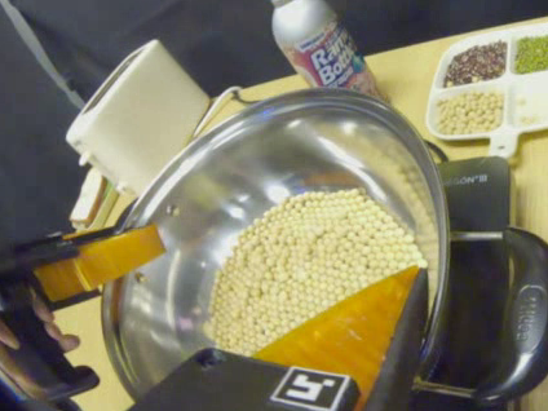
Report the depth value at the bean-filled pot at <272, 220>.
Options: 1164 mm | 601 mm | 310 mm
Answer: 310 mm
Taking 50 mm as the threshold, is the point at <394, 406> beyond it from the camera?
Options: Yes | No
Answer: Yes
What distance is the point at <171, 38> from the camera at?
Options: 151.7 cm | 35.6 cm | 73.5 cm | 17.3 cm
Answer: 73.5 cm
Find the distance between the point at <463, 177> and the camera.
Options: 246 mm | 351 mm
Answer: 246 mm
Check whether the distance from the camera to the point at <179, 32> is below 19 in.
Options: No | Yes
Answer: No
